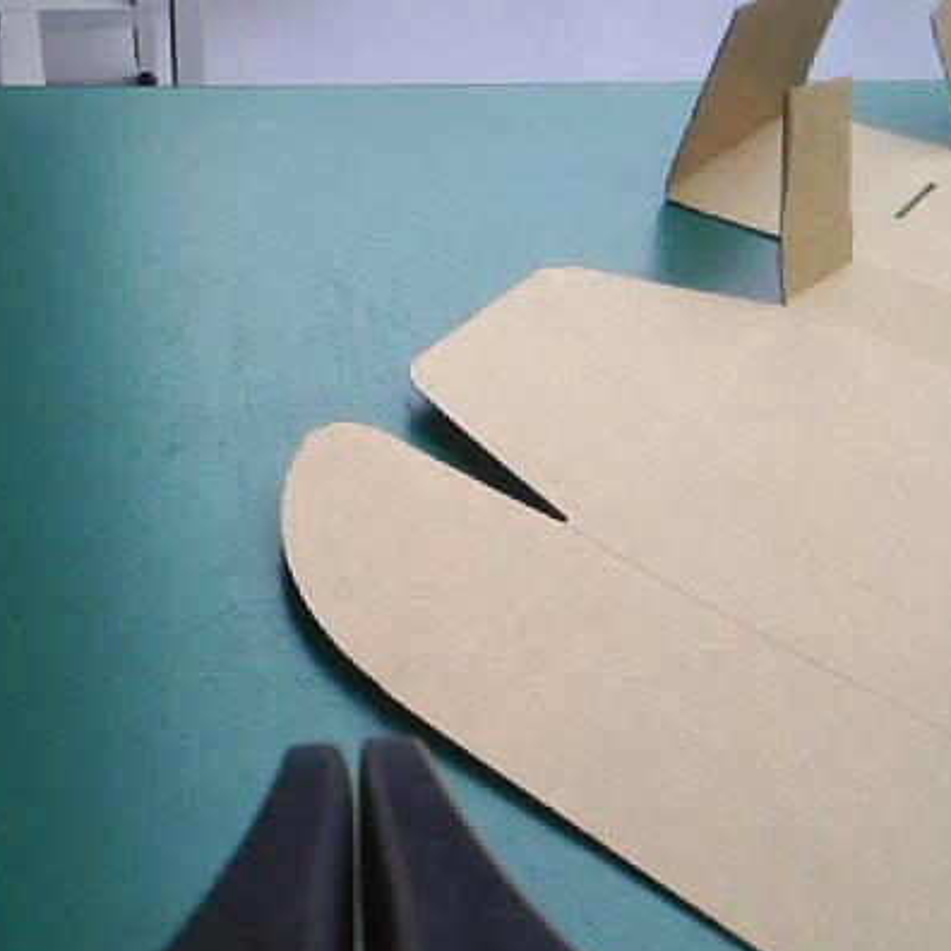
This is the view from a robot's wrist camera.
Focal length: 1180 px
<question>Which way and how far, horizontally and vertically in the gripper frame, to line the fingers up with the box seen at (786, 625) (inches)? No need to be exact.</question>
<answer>right: 6 / down: 4</answer>
